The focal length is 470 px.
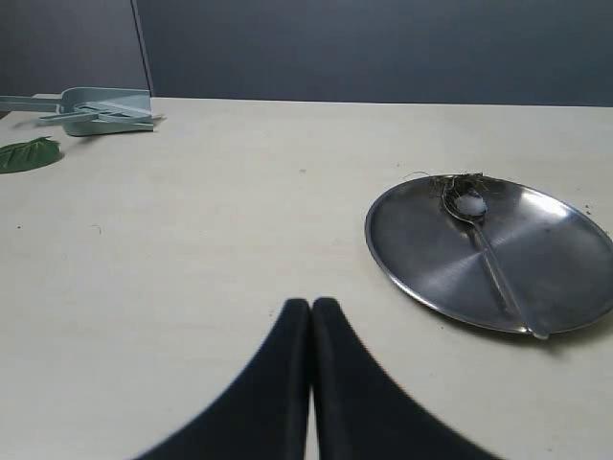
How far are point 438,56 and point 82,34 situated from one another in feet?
2.300

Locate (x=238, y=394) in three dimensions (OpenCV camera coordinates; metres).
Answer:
(-0.011, 0.029, 0.075)

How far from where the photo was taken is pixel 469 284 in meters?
0.368

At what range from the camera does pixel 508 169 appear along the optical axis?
522mm

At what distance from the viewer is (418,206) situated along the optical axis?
0.450 meters

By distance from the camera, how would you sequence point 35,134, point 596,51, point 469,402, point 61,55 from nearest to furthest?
1. point 469,402
2. point 35,134
3. point 596,51
4. point 61,55

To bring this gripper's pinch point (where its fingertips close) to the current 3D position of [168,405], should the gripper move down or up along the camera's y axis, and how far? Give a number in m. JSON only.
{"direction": "down", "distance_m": 0.086}

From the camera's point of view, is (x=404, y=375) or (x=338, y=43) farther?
(x=338, y=43)

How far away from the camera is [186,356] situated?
1.028 feet

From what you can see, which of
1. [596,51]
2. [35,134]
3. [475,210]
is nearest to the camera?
[475,210]

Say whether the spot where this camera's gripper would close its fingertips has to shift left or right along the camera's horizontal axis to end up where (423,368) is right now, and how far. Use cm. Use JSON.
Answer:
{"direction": "right", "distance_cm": 7.5}

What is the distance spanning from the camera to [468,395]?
292 millimetres

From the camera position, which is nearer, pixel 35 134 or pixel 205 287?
pixel 205 287

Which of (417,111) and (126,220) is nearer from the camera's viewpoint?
(126,220)

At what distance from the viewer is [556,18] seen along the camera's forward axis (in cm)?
81.5

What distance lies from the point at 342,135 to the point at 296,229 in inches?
8.02

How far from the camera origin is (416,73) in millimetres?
890

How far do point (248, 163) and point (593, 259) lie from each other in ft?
1.120

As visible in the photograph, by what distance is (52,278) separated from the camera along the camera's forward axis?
0.375 metres

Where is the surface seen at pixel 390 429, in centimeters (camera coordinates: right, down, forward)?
(1.2, 3.0, 6.4)

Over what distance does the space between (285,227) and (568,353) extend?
0.777 feet

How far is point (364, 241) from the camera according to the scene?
1.360ft

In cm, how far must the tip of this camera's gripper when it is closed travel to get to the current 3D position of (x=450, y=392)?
21.1

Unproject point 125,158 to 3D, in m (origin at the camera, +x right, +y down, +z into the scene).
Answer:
(-0.202, -0.057, 0.536)

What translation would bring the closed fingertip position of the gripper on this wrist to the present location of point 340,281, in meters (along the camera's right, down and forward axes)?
(0.027, 0.025, 0.253)

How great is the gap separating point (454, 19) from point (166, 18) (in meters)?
0.526

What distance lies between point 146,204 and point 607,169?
49.3cm
